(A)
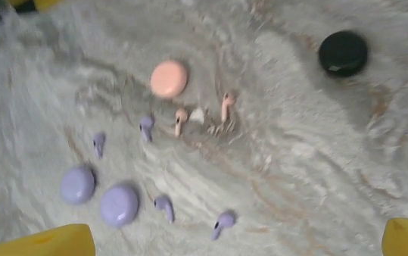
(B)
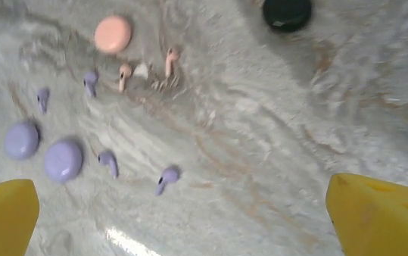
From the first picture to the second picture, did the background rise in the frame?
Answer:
yes
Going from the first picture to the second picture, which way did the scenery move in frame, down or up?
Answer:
up
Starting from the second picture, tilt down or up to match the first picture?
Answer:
up
